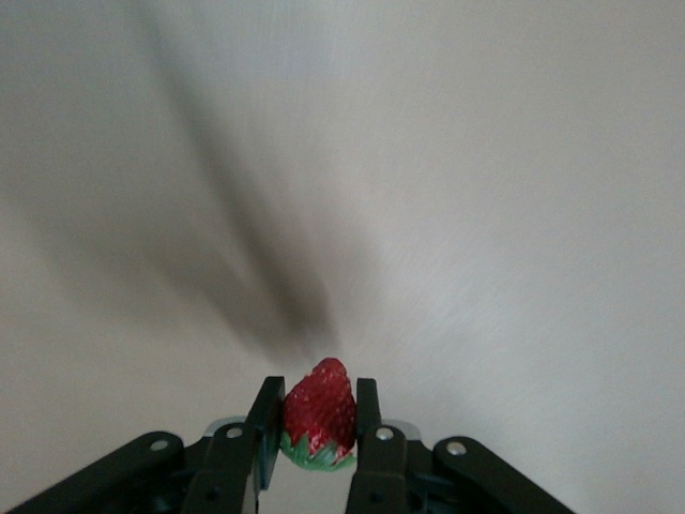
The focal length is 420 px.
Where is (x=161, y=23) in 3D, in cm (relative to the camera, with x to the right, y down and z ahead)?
(-6.9, -9.0, 15.5)

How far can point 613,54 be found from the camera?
0.165m

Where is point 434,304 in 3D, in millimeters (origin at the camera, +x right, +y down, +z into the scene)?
(40, 19, 187)

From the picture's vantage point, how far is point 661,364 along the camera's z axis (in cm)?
20.1

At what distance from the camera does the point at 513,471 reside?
0.101 meters

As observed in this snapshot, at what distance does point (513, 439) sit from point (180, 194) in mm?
195

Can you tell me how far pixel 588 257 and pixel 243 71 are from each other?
167 millimetres

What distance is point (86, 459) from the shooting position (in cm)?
19.6

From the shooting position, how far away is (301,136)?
0.548ft

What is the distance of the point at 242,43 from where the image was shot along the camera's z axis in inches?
6.21

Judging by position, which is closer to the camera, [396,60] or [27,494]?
[396,60]

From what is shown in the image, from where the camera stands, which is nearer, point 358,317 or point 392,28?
point 392,28

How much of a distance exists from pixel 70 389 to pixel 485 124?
0.216 meters

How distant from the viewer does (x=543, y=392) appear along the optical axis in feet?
0.659

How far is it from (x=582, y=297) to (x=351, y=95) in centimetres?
13.7

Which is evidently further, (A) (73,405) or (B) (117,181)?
(A) (73,405)

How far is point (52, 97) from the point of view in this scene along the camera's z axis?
0.159 m
